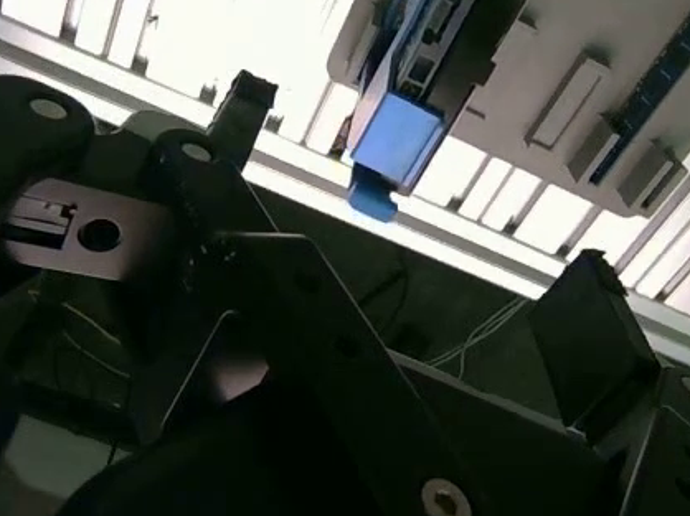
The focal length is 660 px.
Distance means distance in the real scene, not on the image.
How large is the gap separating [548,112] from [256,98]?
0.255 metres

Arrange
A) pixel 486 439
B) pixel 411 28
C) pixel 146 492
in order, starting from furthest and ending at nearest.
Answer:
pixel 411 28
pixel 486 439
pixel 146 492

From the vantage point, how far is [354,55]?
34.1 centimetres

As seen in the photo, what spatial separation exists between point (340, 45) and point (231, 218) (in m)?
0.270

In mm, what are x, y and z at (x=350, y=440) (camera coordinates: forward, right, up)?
(68, 1, -19)

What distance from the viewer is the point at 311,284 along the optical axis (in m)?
0.087

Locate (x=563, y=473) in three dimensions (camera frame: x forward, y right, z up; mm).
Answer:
(88, 30, -29)

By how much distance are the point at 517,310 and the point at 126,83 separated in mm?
1277

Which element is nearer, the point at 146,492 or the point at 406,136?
the point at 146,492

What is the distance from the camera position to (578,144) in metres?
0.358

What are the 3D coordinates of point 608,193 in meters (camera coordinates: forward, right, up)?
(0.379, 0.157, 0.038)

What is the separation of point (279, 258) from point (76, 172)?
1.35 inches

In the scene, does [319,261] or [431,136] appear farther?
[431,136]

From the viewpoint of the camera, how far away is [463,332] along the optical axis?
5.104 feet

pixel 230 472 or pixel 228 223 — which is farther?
pixel 228 223

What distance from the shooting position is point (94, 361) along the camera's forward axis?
160.1cm

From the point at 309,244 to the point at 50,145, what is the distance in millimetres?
38

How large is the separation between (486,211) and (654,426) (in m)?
0.316

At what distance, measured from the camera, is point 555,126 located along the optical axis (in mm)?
349

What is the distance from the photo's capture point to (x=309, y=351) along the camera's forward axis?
7.6 centimetres

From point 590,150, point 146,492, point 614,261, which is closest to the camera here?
point 146,492

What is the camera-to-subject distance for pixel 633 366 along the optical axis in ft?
0.390

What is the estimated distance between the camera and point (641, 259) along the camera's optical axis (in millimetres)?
414
